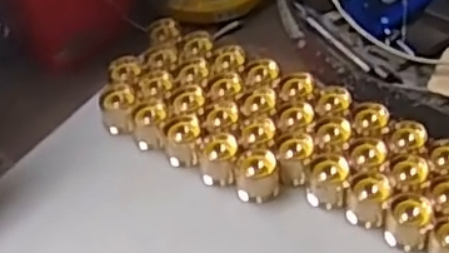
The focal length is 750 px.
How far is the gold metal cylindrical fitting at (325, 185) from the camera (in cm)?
71.6
